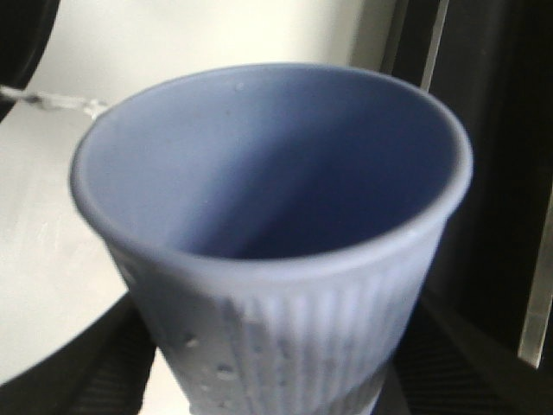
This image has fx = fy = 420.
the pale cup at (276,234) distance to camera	15.2 cm
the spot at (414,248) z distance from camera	7.0 cm
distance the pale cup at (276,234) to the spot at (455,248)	22.0 cm
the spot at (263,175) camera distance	13.9 cm
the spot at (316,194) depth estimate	13.9 cm
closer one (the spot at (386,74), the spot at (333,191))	the spot at (333,191)
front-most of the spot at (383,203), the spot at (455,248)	the spot at (383,203)
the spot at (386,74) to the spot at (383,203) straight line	21.3 cm
